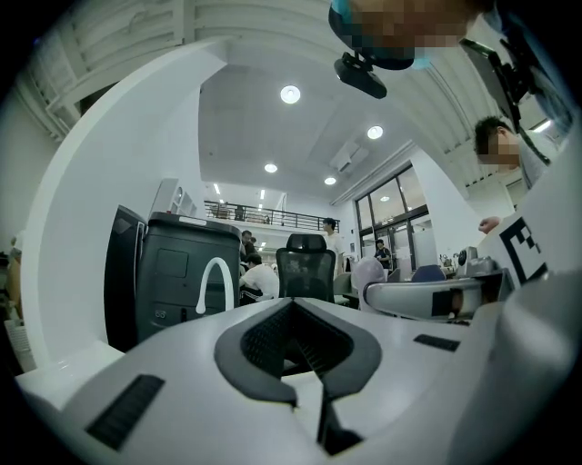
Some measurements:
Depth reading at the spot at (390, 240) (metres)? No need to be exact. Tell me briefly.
Close to 4.5 m.
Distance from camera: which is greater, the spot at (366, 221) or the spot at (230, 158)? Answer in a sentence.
I'd go with the spot at (366, 221).
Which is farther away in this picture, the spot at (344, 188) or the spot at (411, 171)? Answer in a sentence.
The spot at (344, 188) is deeper.
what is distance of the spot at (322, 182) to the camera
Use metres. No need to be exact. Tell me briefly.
6.0 m.
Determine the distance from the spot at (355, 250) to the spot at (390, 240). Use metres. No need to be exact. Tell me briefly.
Best guess: 1.7 m.
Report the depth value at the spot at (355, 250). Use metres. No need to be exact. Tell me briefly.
Looks like 5.9 m.
